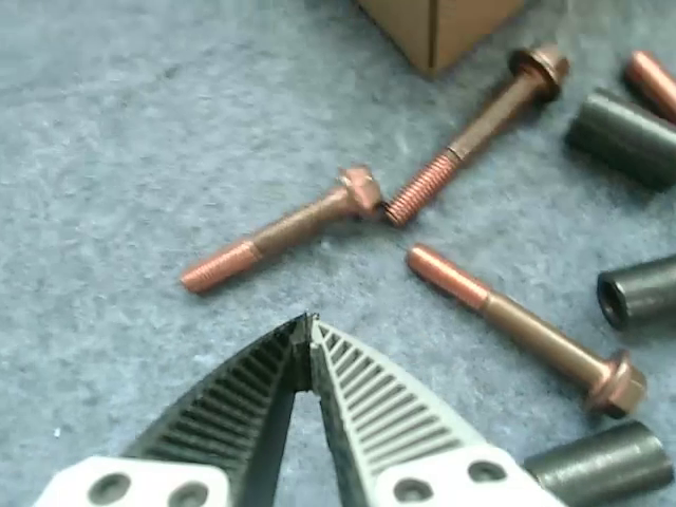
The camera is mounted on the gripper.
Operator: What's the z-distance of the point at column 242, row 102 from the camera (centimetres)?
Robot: About 18.1 cm.
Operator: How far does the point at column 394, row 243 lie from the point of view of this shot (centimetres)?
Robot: I'd estimate 16.4 cm.
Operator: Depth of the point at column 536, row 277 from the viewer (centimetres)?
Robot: The depth is 15.5 cm.
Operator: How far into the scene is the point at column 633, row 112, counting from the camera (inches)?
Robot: Maybe 5.6 in.
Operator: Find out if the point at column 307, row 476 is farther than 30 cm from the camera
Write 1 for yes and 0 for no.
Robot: 0
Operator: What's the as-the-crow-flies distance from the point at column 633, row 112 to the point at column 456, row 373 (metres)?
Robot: Somewhere around 0.096 m.
